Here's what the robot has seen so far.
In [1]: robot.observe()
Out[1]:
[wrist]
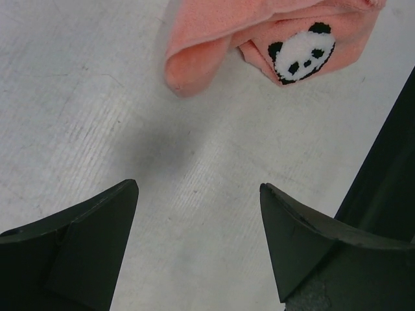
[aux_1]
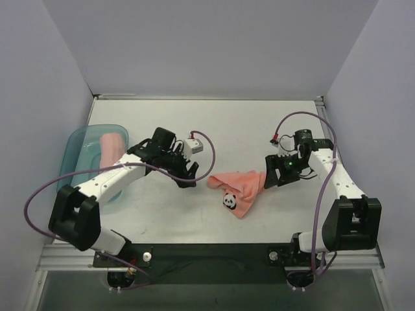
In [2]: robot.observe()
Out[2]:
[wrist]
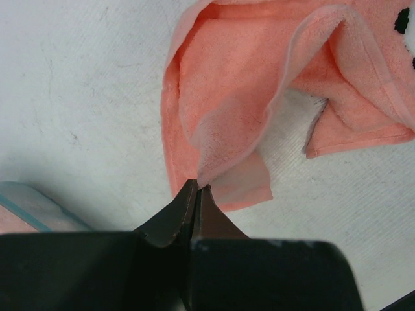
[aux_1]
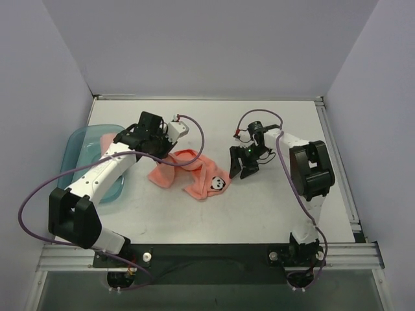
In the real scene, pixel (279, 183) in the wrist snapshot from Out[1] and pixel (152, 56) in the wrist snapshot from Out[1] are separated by 184 millimetres, point to point.
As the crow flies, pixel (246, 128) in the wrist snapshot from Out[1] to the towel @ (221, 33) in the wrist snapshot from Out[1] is 99 millimetres.
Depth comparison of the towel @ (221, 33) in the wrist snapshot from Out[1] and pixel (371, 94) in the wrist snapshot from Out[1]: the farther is pixel (371, 94) in the wrist snapshot from Out[1].
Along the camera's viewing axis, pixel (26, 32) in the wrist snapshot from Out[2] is 279 millimetres out.
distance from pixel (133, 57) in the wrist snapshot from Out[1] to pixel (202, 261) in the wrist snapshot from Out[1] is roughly 214 millimetres
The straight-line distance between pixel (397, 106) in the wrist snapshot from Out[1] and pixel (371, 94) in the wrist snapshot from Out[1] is 43 millimetres.
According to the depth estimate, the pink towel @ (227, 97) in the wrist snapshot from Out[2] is 222 millimetres from the camera.
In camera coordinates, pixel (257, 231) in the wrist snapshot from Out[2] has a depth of 303 millimetres.
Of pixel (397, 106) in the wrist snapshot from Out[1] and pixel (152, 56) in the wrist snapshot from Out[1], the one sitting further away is pixel (397, 106) in the wrist snapshot from Out[1].
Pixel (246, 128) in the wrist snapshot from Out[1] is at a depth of 263 millimetres.
